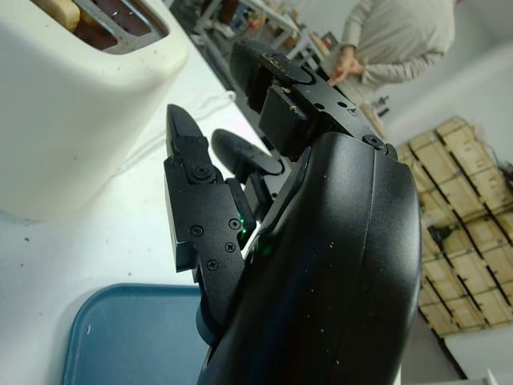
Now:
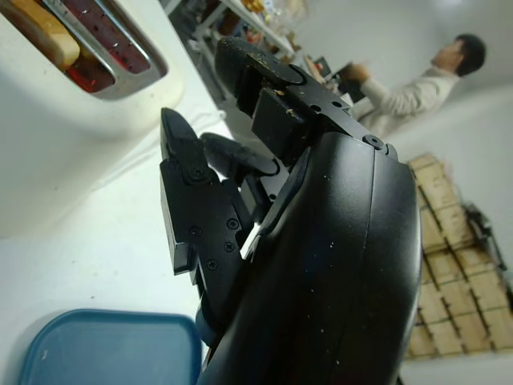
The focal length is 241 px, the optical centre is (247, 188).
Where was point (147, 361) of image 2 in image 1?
[188, 332]
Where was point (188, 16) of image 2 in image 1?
[187, 11]
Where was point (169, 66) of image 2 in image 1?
[170, 29]
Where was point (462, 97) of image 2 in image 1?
[486, 50]
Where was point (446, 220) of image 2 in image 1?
[483, 185]
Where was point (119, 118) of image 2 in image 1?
[126, 70]
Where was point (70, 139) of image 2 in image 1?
[80, 95]
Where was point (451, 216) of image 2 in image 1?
[488, 180]
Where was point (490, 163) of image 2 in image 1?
out of view
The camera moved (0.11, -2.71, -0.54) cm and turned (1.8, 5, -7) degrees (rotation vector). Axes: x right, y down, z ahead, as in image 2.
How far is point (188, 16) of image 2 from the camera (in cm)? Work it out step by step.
Same point in image 1: (187, 11)
Lens distortion: small
Without the rotation = (187, 11) rotated by (-1.8, -5, 7) degrees = (188, 12)
Shift in y = 12 - 16 = -4 px, too small to triangulate
Depth ≈ 240.2 cm
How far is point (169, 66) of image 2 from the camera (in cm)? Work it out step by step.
Same point in image 1: (170, 29)
Lens distortion: small
Without the rotation = (170, 29) rotated by (-1.8, -5, 7) degrees = (168, 26)
Shift in y = 26 - 66 = -40 px
Pixels from centre = 26 - 188 = -162 px
Depth = (focal length · move down - pixels from centre · move ahead) / shift = (241 · (-2.71) - (-162) · (-0.54)) / (-40) = (-653.11 - 87.48) / (-40) = -740.59 / (-40) = 18.5 cm
